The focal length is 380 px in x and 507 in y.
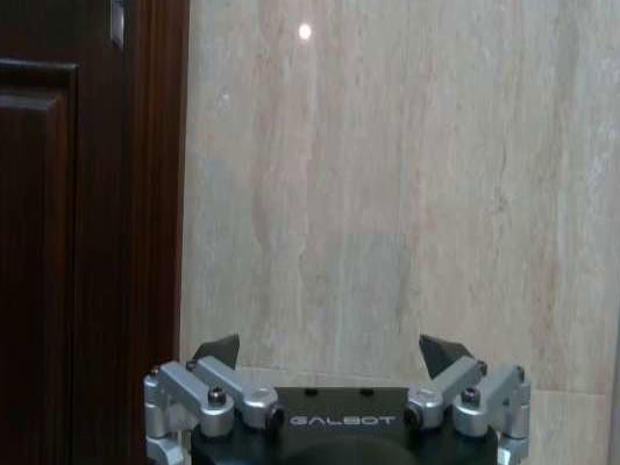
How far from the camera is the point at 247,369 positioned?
44.0 cm

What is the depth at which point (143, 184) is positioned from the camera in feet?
1.324

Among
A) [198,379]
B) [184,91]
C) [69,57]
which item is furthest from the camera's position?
[69,57]

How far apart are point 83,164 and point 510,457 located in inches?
22.02

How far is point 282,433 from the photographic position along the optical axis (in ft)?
0.401

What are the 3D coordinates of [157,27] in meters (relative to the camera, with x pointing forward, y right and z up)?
(0.395, -0.163, 0.165)

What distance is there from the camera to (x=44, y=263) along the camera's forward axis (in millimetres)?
529

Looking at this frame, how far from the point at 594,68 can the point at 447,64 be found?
168 millimetres

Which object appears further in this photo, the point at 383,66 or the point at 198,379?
the point at 383,66

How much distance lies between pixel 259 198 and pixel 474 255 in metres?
0.250

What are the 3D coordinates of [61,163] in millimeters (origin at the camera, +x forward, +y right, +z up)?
(520, -348, 73)

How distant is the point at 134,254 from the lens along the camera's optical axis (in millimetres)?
409

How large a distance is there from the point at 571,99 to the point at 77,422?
720 mm

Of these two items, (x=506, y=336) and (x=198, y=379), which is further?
(x=506, y=336)

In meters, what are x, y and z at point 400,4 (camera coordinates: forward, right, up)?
(0.412, 0.102, 0.192)

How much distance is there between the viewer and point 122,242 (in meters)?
0.415

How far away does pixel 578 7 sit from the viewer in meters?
0.412

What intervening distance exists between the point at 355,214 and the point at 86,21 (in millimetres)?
420

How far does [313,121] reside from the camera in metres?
0.420

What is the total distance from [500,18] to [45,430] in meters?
0.729

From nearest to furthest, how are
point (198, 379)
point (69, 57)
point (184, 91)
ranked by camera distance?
1. point (198, 379)
2. point (184, 91)
3. point (69, 57)

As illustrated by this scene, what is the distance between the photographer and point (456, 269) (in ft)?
1.406

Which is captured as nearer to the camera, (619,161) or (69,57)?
(619,161)
